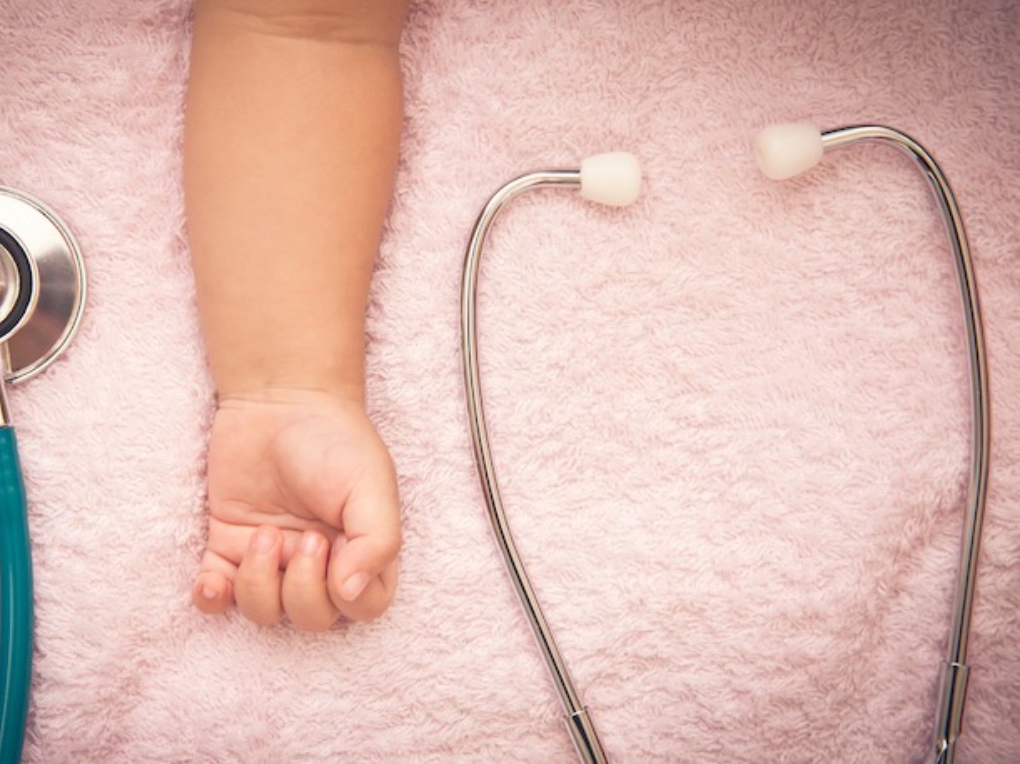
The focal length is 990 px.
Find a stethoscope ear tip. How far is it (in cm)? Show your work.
Position in the image: (788, 149)
Edges: (757, 159), (820, 139)
Span in pixels = sqrt((820 - 757)^2 + (159 - 139)^2) = 66 px
Real span: about 1.5 cm
Distance from the camera = focal length * real span / span in pixels = 990 * 1.5 / 66 = 22.5 cm
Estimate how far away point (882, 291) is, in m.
0.238
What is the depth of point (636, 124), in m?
0.242
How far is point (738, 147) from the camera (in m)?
0.240
